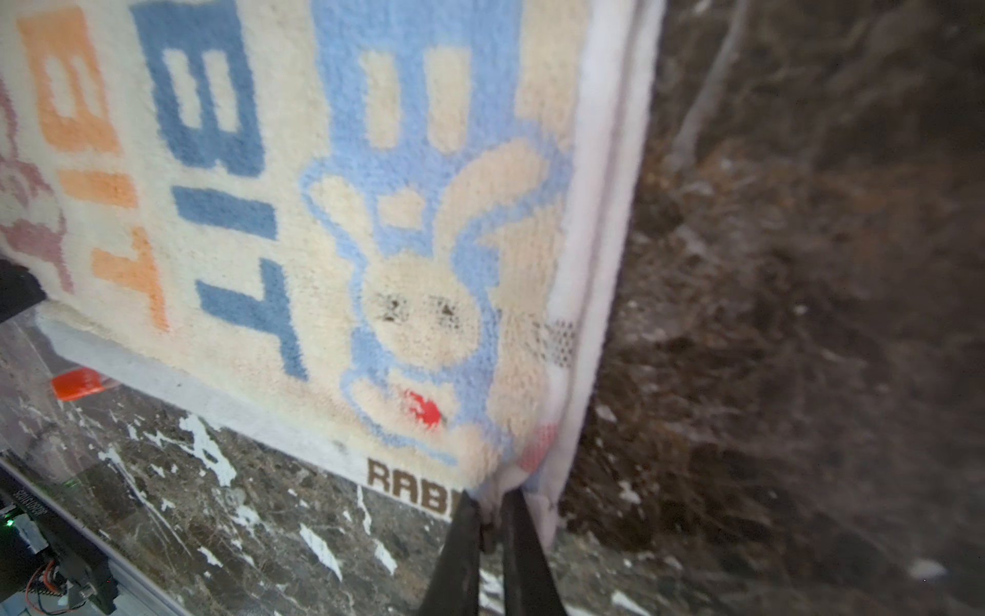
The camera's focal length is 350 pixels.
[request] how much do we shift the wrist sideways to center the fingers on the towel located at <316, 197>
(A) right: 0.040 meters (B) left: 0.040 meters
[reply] B
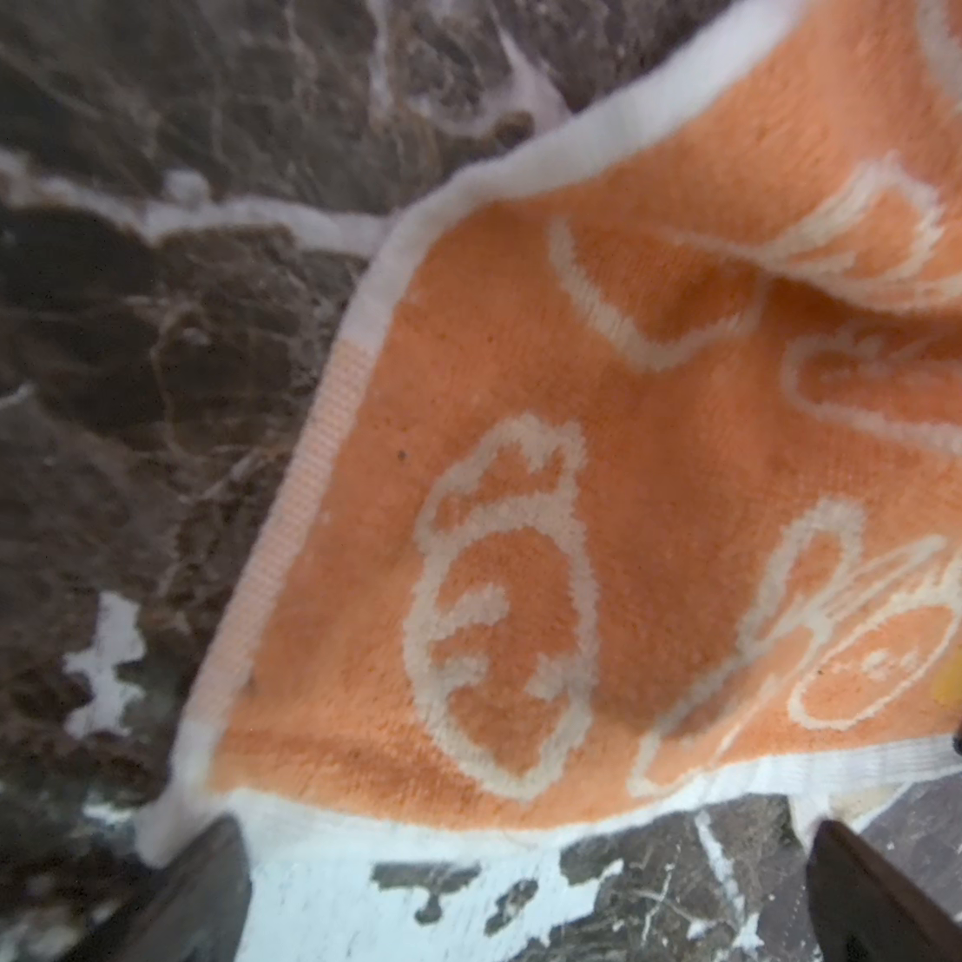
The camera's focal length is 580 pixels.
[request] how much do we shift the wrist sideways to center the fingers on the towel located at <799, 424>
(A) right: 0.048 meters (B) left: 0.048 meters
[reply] A
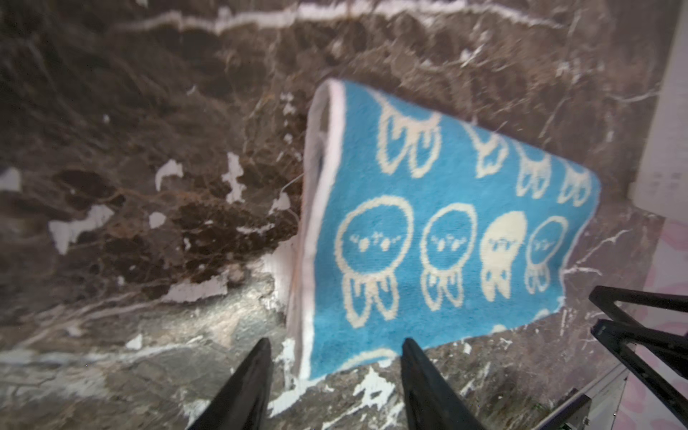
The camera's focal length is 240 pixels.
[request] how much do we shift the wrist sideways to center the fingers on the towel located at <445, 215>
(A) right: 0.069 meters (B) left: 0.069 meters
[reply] A
